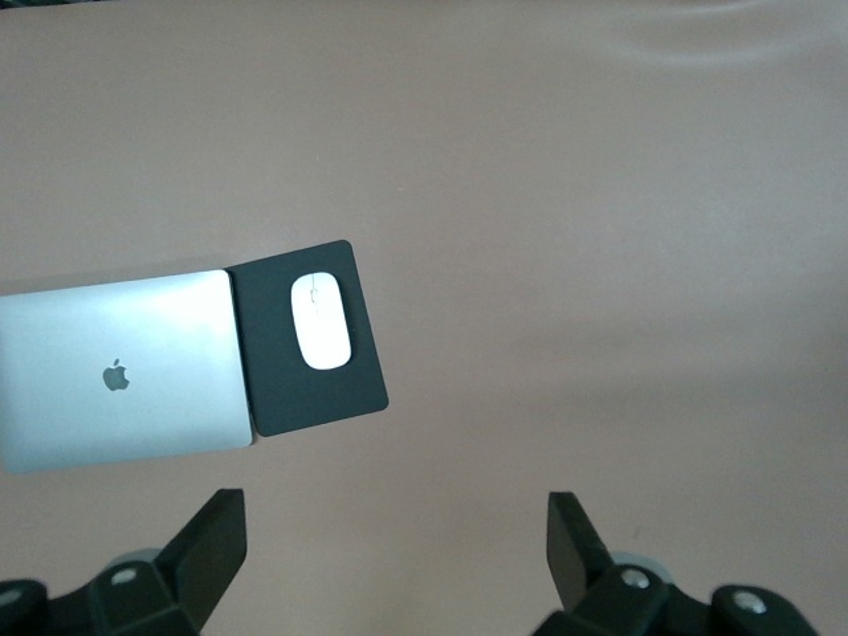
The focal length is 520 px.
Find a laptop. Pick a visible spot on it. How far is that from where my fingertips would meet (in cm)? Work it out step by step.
Where the fingertips would meet: at (396, 517), depth ≈ 16.4 cm
Laptop: at (119, 371), depth ≈ 60.4 cm
Ahead = object depth − fingertip depth = 60.4 − 16.4 = 44.0 cm
Right of the fingertips ≈ -35.5 cm
Down from the fingertips ≈ -0.5 cm
Straight-line distance = √(ahead² + right² + down²) = √(44.0² + (-35.5)² + (-0.5)²) = 56.5 cm
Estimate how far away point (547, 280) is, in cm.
61.0
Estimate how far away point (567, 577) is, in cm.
13.0
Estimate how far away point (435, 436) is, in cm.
61.7
